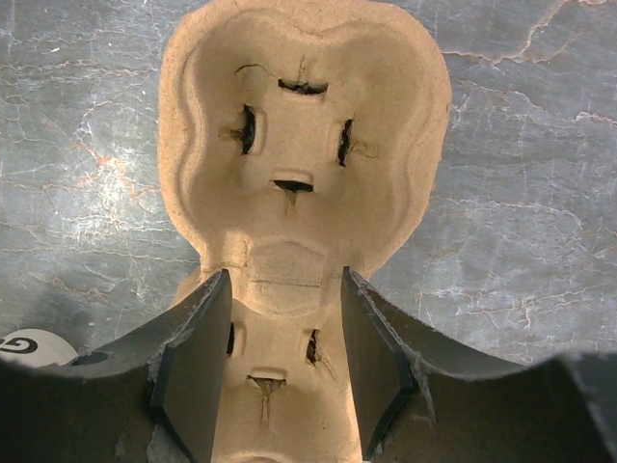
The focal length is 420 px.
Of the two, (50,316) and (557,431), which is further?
(50,316)

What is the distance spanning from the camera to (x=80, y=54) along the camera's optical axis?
0.219 m

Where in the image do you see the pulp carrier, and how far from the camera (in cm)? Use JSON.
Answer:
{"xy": [303, 125], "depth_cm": 19.3}

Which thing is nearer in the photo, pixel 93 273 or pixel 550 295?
pixel 93 273

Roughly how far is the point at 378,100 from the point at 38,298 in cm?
23.6

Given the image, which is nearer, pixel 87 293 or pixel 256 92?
pixel 256 92

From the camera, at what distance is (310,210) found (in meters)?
0.188

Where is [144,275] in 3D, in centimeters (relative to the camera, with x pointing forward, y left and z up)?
(25.4, 10.2, -2.7)

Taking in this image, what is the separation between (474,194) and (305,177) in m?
0.113

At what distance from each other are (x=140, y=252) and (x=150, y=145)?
0.214 ft

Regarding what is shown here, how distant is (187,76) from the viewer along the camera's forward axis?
0.467ft

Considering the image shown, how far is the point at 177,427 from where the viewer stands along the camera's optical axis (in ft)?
0.246

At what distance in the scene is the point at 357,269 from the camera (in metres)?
0.169

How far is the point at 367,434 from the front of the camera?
0.100 metres

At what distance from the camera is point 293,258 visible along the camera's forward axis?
0.554 feet

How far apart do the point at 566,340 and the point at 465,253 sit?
9.7 centimetres

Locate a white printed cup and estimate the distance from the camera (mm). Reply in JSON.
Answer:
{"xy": [27, 345], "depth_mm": 237}

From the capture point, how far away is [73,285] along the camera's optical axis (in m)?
0.253

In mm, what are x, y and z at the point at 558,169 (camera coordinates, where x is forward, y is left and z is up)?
(250, -147, 37)
